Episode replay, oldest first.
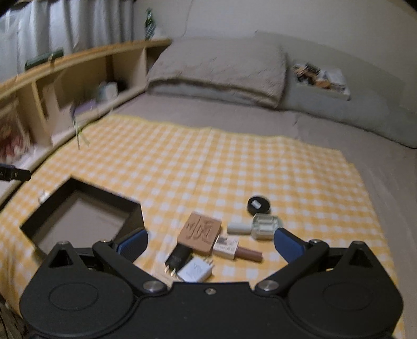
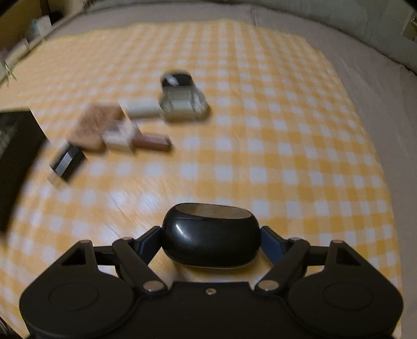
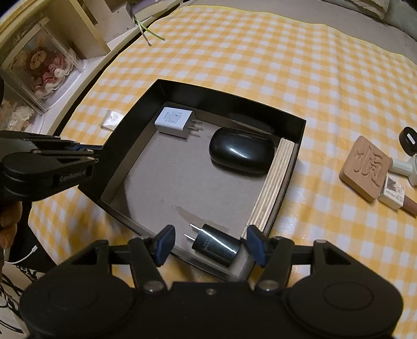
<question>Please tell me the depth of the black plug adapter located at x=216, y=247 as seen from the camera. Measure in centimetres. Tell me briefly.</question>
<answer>Maybe 18 centimetres.</answer>
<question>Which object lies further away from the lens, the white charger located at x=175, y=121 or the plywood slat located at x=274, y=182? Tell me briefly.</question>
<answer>The white charger, I'd say.</answer>
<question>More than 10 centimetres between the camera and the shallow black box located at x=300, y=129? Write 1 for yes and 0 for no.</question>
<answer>1</answer>
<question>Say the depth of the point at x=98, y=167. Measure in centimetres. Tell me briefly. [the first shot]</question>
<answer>Looks like 50 centimetres.</answer>
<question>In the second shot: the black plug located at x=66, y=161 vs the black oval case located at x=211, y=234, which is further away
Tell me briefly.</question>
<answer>The black plug, by depth.</answer>
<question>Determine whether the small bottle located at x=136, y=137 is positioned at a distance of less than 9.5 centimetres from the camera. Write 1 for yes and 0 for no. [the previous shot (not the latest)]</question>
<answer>0</answer>
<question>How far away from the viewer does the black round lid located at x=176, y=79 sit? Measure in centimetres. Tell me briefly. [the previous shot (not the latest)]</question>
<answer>Roughly 28 centimetres.</answer>
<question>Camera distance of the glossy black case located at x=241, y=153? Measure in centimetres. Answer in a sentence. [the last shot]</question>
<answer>I'd estimate 23 centimetres.</answer>
